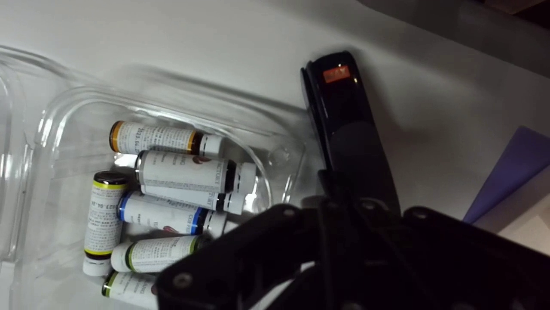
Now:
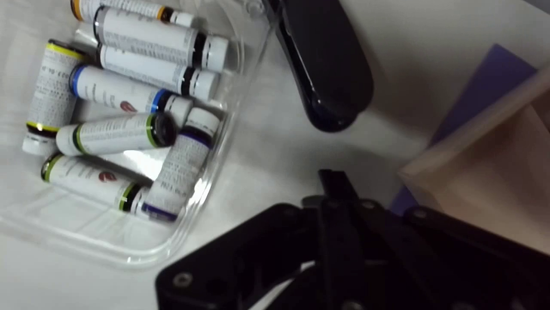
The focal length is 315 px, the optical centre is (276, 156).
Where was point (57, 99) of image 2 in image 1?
[108, 227]
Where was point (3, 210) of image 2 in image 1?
out of view
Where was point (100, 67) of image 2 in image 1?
[141, 193]
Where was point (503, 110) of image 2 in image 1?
[533, 197]
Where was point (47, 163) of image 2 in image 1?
[106, 282]
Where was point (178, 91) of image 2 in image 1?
[213, 209]
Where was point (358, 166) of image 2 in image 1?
hidden
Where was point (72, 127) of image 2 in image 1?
[124, 249]
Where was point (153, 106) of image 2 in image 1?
[192, 225]
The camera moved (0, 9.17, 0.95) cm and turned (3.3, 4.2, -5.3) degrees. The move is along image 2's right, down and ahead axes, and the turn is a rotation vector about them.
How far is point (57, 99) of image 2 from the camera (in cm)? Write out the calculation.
In image 1: (108, 227)
Lens distortion: small
With the camera's turn undone = (108, 227) rotated by (-3.3, -4.2, 5.3) degrees = (67, 232)
Shift in y = 232 - 99 = 133 px
Pixels from centre = 232 - 156 = 76 px
Depth = (focal length · move down - pixels from centre · move ahead) / shift = (315 · 9.17 - 76 · 0.95) / 133 = (2888.55 - 72.2) / 133 = 2816.35 / 133 = 21.2 cm
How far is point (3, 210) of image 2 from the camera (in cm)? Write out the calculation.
In image 1: out of view, so can't triangulate
Depth ≈ 23.2 cm
